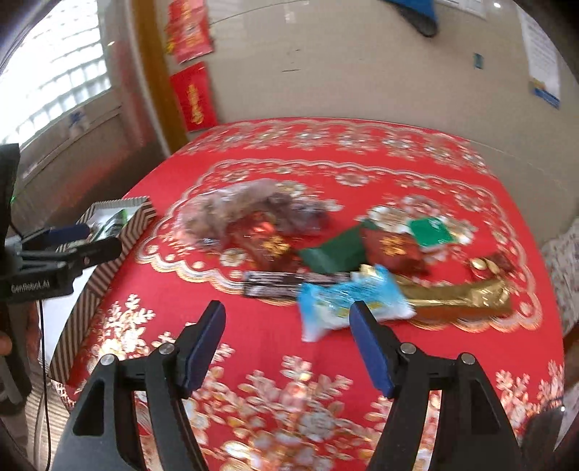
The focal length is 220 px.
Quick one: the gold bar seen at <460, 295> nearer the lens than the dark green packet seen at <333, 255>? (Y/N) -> Y
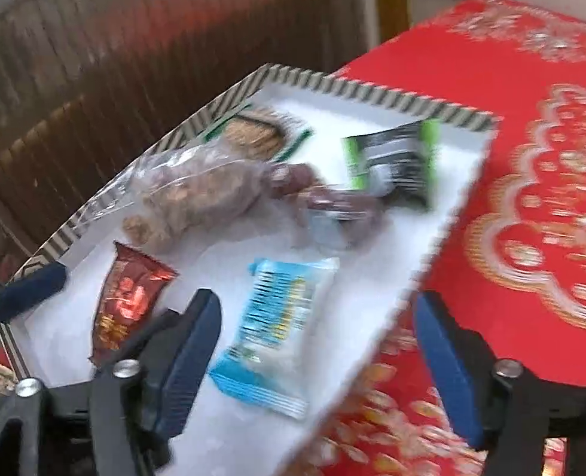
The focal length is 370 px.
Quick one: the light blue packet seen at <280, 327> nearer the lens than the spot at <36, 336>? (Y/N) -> Y
